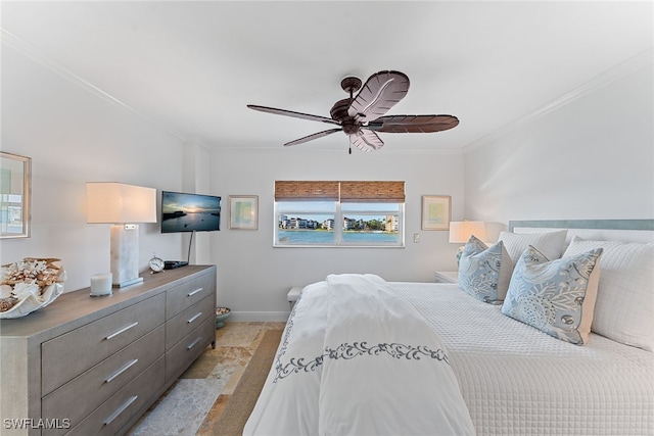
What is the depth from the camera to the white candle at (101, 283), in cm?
170.6
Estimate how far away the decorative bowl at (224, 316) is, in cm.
343.0
